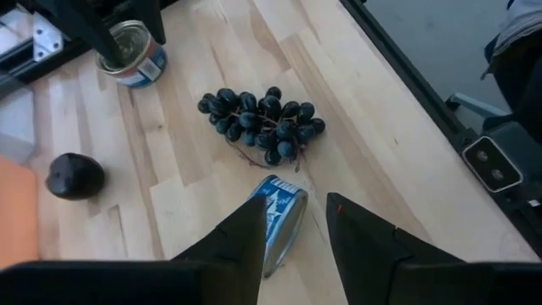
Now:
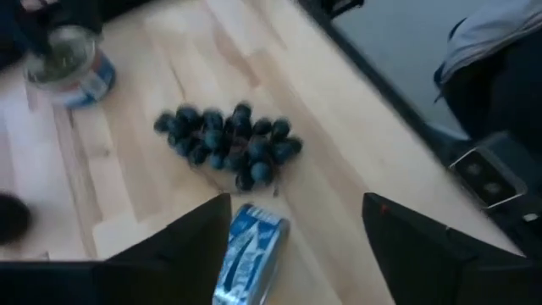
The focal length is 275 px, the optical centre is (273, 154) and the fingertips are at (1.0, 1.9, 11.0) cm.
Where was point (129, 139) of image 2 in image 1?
[178, 116]
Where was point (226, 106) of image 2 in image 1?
[259, 87]
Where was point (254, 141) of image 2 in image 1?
[281, 123]
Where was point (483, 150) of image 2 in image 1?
[493, 138]
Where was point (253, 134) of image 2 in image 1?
[281, 116]
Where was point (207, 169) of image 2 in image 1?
[242, 145]
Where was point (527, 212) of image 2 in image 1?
[530, 198]
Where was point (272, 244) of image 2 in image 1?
[288, 208]
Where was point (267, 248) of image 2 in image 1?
[283, 211]
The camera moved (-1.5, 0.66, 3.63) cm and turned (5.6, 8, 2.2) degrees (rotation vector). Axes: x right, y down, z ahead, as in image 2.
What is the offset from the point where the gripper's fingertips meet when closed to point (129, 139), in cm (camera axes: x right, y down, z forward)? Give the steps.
Same point in image 1: (178, 116)
Lens distortion: small
Without the rotation = (178, 116) rotated by (-5.6, -8, -2.2) degrees = (133, 146)
Disparity in y = 146 - 139 = 7 px, too small to triangulate
Depth by eye ≈ 30.4 cm
Right of the camera = (x - centre x) · depth / focal length = (129 - 273) · 30.4 / 275 = -15.9 cm
Down from the camera = (y - centre y) · depth / focal length = (139 - 154) · 30.4 / 275 = -1.7 cm
From the fingertips = (right, down, depth) - fingertips = (-15.9, -1.7, 30.4) - (1.0, 1.9, 11.0) = (-16.9, -3.6, 19.4) cm
Is that point where the fingertips would close? no
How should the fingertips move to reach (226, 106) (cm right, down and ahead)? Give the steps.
Same point in image 1: (259, 87)
Lens distortion: small
Without the rotation = (259, 87) rotated by (-5.6, -8, -2.2) degrees = (219, 115)
Disparity in y = 115 - 106 = 9 px, too small to triangulate
Depth by eye ≈ 30.6 cm
Right of the camera = (x - centre x) · depth / focal length = (226 - 273) · 30.6 / 275 = -5.2 cm
Down from the camera = (y - centre y) · depth / focal length = (106 - 154) · 30.6 / 275 = -5.3 cm
From the fingertips = (right, down, depth) - fingertips = (-5.2, -5.3, 30.6) - (1.0, 1.9, 11.0) = (-6.2, -7.2, 19.6) cm
Is that point where the fingertips would close? no
